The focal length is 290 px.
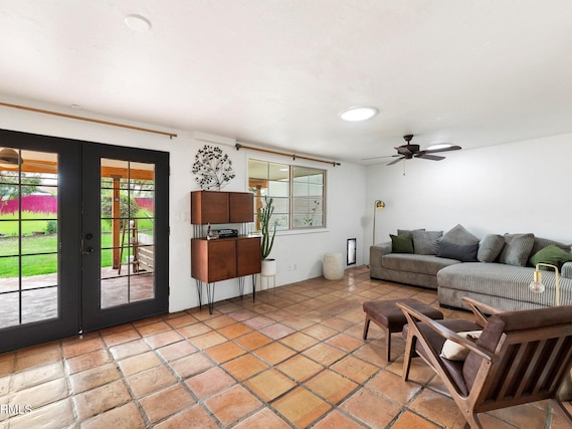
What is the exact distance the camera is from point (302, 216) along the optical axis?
214 inches

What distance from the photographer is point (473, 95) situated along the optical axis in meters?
2.58

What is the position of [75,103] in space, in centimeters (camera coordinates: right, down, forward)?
(-204, -107, 273)

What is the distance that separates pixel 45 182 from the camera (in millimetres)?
2804

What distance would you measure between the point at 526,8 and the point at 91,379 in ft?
12.0

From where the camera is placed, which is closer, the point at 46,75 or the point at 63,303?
the point at 46,75

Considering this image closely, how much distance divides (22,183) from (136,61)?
1.82m

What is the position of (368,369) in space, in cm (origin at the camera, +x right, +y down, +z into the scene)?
(69, 129, 239)

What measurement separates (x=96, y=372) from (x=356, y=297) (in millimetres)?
3276

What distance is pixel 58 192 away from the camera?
112 inches

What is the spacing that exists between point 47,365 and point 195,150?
270cm

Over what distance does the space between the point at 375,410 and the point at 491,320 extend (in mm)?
962

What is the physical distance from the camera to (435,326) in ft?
6.11

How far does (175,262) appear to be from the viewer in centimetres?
367

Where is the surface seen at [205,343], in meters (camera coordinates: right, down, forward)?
(-0.81, 1.29, 2.84)

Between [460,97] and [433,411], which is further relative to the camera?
[460,97]

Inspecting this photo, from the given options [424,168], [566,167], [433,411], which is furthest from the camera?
[424,168]

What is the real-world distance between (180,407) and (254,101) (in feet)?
8.33

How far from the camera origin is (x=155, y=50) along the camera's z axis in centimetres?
182

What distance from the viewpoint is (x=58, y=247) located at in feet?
9.39

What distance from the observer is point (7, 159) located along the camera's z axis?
2.62 meters

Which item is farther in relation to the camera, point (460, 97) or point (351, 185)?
point (351, 185)

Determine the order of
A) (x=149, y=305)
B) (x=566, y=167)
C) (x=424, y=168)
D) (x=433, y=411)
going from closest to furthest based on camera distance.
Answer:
(x=433, y=411)
(x=149, y=305)
(x=566, y=167)
(x=424, y=168)
